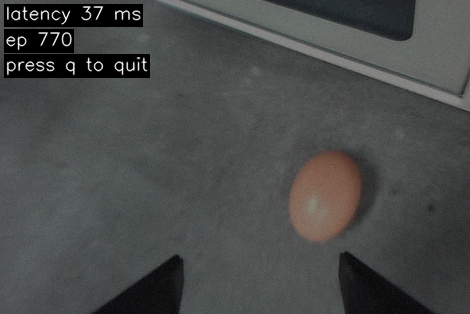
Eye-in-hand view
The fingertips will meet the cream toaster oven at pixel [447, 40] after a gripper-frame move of 9.2 centimeters to the right, 6.4 centimeters up and 10.1 centimeters forward.
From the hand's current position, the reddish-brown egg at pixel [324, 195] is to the right.
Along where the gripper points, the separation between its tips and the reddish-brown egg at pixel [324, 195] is 11.1 centimeters.
